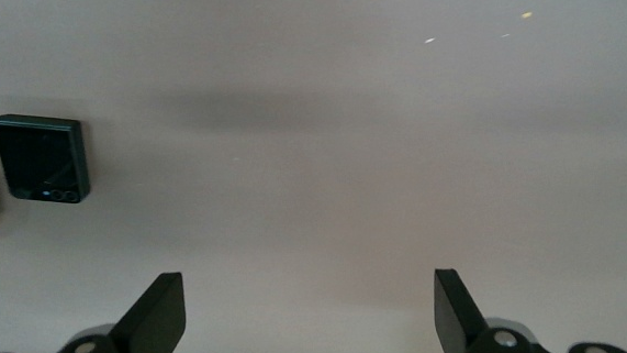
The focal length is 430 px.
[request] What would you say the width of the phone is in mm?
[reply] 77
